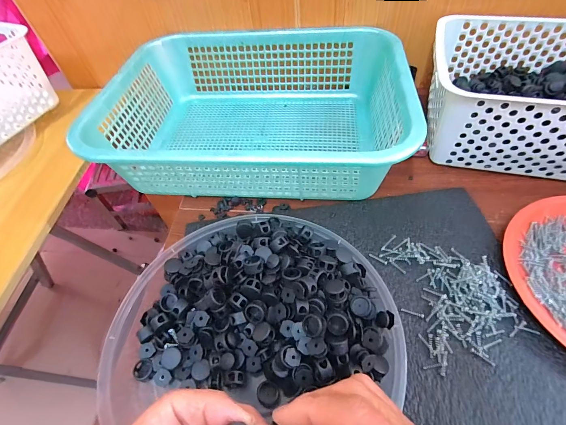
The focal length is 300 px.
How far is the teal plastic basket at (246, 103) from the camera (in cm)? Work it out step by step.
Edge pixels: (70, 126), (428, 128)
Real size ≈ 49.8 cm
Size in the image = √((428 − 70)² + (128 − 126)²) = 358 px
Distance = focal length × real size ÷ size in the image = 300 × 49.8 ÷ 358 = 41.7 cm
